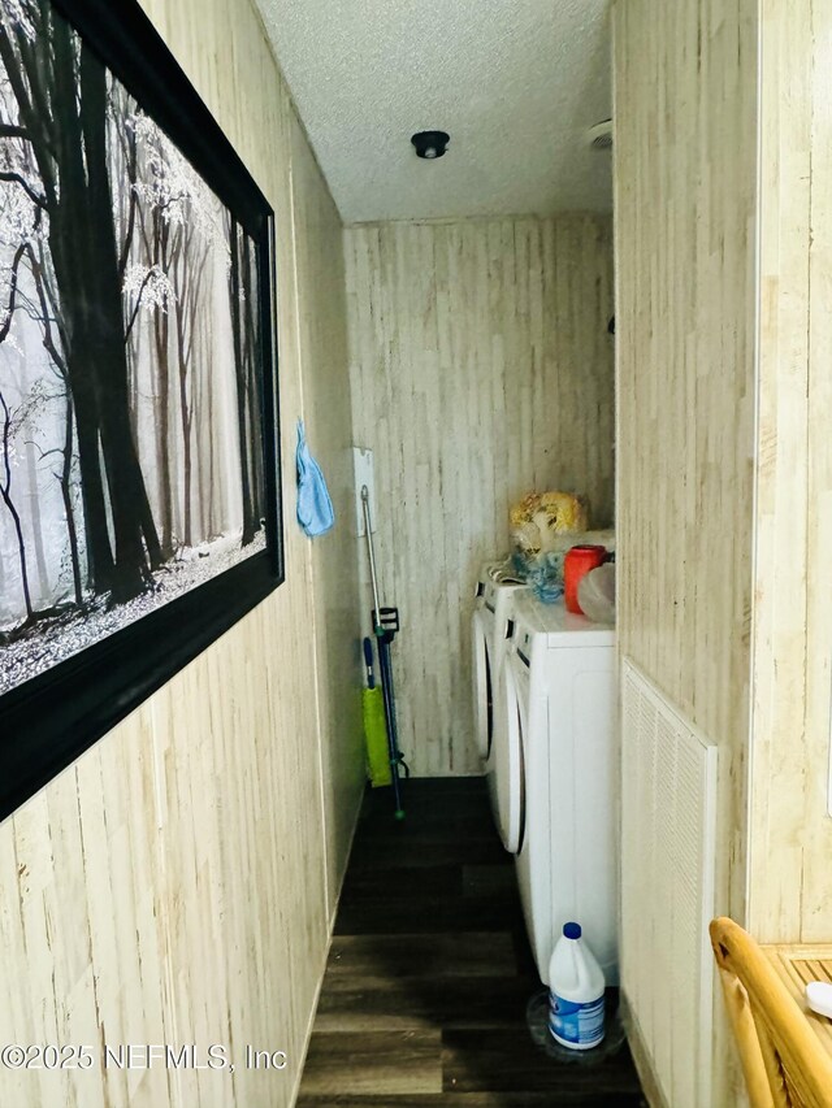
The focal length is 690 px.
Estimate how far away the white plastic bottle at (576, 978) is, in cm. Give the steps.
Endpoints: (576, 922), (576, 1051)
Real size ≈ 33.8 cm
Size in the image = 1051 − 922 = 129 px
Distance from the camera = focal length × real size / size in the image = 690 × 33.8 / 129 = 180.8 cm
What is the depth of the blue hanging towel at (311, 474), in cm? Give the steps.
Endpoints: (300, 421), (312, 538)
Real size ≈ 34.0 cm
Size in the image = √((312 − 300)² + (538 − 421)²) = 118 px
Distance from the camera = focal length × real size / size in the image = 690 × 34.0 / 118 = 198.8 cm
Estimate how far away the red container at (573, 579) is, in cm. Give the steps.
Endpoints: (599, 545), (569, 612)
Real size ≈ 23.4 cm
Size in the image = √((599 − 569)² + (612 − 545)²) = 73 px
Distance from the camera = focal length × real size / size in the image = 690 × 23.4 / 73 = 221.2 cm
